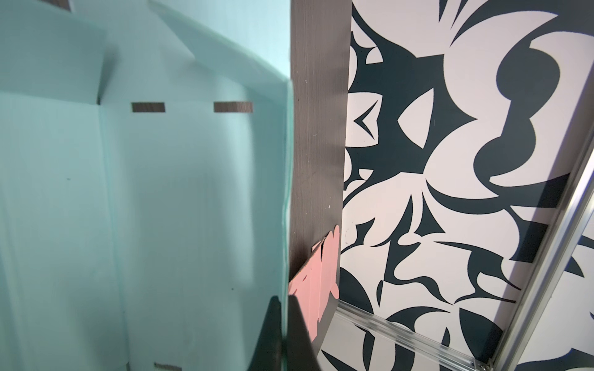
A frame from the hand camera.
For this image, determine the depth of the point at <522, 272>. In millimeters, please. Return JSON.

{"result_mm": 458}

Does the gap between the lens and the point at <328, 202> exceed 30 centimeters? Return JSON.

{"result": true}

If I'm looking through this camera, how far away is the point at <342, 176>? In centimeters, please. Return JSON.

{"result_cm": 53.0}

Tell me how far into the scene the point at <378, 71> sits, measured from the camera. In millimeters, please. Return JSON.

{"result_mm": 468}

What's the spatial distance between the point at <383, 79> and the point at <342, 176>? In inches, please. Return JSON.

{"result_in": 8.9}

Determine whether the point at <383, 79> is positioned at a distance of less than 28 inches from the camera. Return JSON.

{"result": true}

